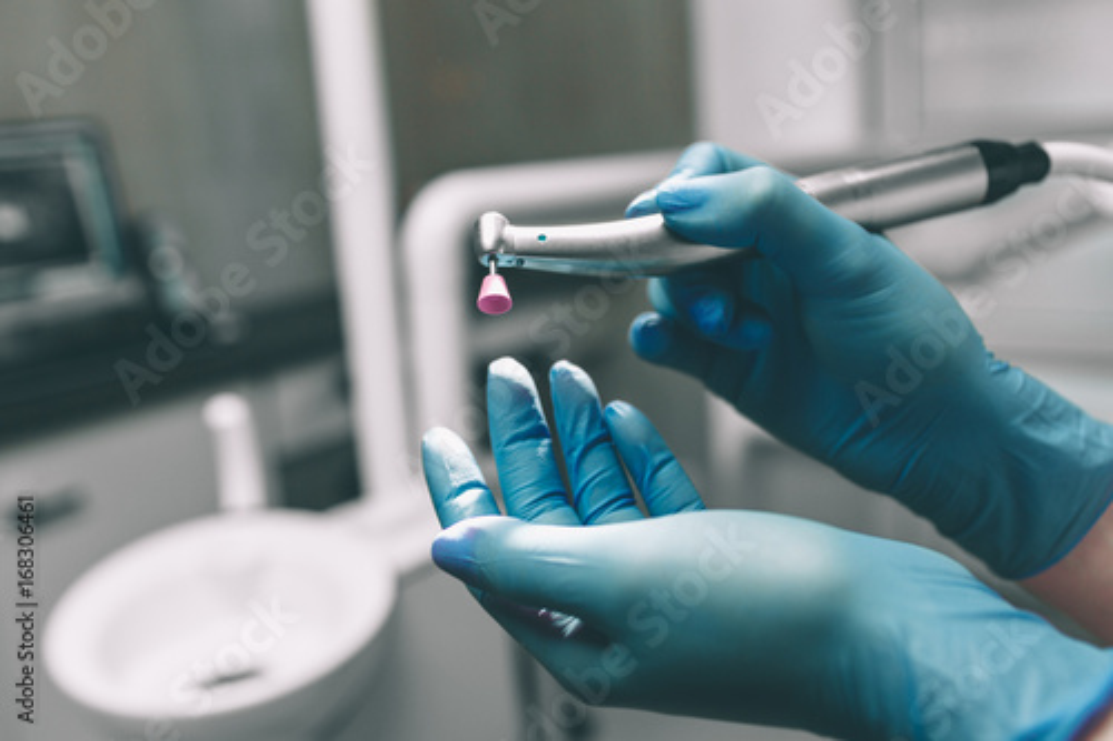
Measured across, the black hose connector @ (1011, 165) comes to 1.6cm.
From the viewpoint of this photo, the black hose connector @ (1011, 165) is 35.9cm away.
